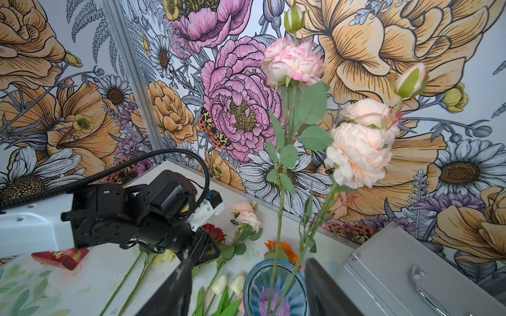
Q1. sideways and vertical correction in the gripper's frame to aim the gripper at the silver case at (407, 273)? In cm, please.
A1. right: 30.5cm, down: 23.7cm

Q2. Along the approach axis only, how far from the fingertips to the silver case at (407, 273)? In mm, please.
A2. about 157mm

